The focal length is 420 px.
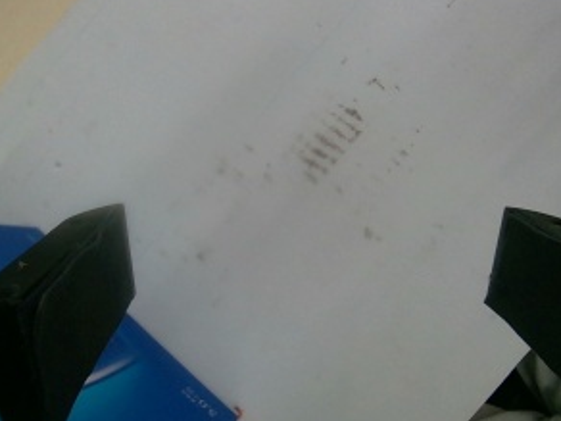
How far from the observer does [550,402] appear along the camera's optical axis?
0.487 meters

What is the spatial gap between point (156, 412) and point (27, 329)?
0.248 meters

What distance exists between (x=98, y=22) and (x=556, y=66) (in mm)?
402

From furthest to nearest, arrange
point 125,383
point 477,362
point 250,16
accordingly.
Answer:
point 250,16 → point 477,362 → point 125,383

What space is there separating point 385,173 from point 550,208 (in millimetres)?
138

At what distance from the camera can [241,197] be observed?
36.0 centimetres

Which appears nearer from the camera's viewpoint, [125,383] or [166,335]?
[125,383]

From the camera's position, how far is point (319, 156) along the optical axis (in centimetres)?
35.9

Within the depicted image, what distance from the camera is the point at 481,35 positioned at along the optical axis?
359 millimetres

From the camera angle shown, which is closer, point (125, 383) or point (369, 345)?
point (125, 383)

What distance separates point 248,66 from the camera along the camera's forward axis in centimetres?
36.6

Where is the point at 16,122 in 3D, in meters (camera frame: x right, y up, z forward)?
(-0.241, 0.081, 0.372)

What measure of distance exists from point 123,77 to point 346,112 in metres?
0.201

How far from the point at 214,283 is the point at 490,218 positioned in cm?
23.9

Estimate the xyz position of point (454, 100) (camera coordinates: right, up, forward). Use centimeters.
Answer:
(14.7, 9.3, 35.7)

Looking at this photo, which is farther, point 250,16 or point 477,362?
point 250,16

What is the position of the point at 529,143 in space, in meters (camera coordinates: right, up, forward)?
(0.208, 0.056, 0.353)

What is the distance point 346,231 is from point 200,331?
0.151m

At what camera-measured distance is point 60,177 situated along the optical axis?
367 mm

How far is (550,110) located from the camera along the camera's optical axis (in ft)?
1.162

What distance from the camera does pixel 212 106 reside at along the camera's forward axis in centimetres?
36.5

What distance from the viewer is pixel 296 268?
354 mm

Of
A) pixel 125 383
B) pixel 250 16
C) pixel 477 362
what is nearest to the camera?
pixel 125 383
